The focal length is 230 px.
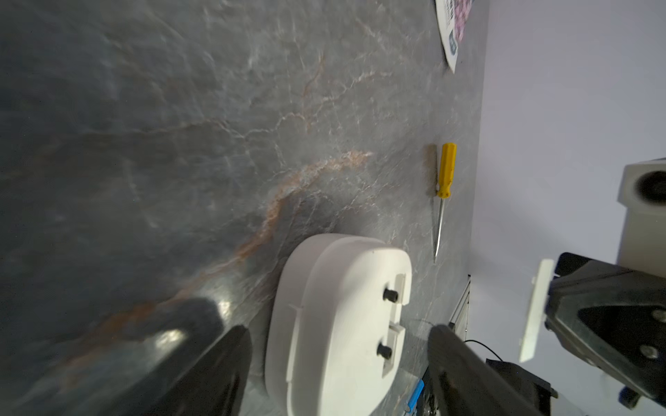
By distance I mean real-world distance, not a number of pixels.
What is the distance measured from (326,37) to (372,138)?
71 mm

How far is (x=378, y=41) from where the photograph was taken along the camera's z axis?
0.17 m

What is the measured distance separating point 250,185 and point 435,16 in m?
0.29

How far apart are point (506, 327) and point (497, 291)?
9.8 cm

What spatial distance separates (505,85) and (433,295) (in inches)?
19.17

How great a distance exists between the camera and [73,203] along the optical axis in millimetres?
64

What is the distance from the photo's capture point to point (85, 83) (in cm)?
6.4

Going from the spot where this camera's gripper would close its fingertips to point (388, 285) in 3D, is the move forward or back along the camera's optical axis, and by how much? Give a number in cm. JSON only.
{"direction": "forward", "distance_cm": 3.8}

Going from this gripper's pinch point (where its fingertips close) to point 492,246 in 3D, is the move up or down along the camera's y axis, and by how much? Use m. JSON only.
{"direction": "down", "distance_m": 0.048}

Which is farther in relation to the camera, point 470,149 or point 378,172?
point 470,149

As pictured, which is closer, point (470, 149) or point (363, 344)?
point (363, 344)

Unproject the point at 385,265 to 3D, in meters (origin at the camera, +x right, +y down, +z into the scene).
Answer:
(0.027, 0.031, 0.128)

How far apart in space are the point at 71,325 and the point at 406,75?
250 millimetres

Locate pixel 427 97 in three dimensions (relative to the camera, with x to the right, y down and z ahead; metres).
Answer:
(0.104, -0.115, 0.265)

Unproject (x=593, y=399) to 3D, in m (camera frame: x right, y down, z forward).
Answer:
(0.600, 0.425, 0.543)

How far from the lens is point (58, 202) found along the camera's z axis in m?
0.06

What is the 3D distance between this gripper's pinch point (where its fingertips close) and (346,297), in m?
0.01

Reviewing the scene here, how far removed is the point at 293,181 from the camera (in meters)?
0.12

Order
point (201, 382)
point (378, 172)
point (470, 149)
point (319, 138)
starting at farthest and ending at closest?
point (470, 149), point (378, 172), point (319, 138), point (201, 382)

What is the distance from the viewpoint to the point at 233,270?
0.10 metres

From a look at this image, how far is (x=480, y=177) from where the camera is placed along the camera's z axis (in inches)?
22.85

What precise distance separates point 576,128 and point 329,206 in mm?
617

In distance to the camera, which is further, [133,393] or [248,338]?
[248,338]

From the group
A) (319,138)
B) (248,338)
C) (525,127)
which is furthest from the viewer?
(525,127)

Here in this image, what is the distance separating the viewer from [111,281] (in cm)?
7.1

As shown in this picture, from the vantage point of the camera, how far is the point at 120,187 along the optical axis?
0.07 m

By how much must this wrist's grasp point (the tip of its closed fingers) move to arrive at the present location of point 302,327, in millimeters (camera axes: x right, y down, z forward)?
(-15, -1, 7)
